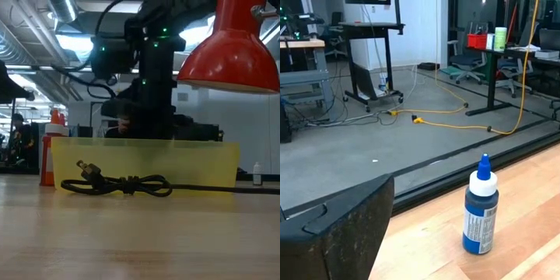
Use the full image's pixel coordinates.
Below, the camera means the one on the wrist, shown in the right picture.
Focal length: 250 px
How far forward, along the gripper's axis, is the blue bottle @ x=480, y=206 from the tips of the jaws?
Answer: 11.5 centimeters
